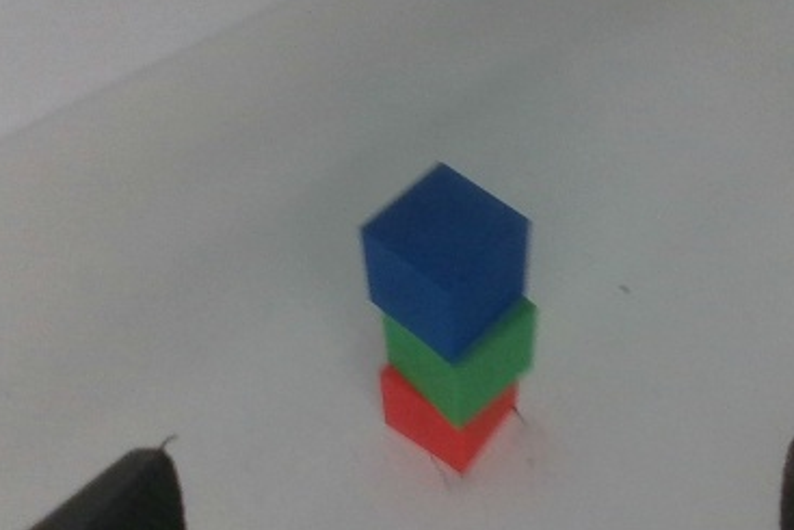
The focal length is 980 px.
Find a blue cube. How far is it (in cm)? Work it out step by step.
Position in the image: (446, 236)
Edge pixels: (389, 314), (501, 203)
Size in the image = sqrt((501 - 389)^2 + (314 - 203)^2) = 158 px
True size: about 6.9 cm
Distance from the camera = focal length * true size / size in the image = 980 * 6.9 / 158 = 42.8 cm
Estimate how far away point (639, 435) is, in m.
0.498
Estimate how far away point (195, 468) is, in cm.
49.4
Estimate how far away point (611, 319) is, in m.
0.540
